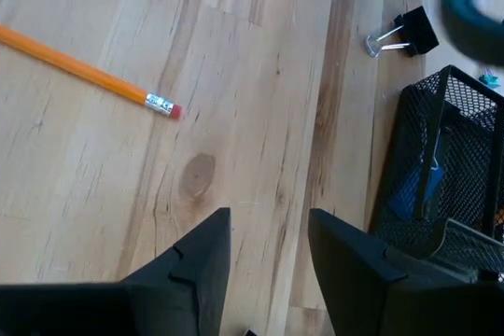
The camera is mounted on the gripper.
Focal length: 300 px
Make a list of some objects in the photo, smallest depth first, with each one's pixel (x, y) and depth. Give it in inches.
- blue binder clip: [401, 203], 7.6 in
- black binder clip: [417, 35], 9.0 in

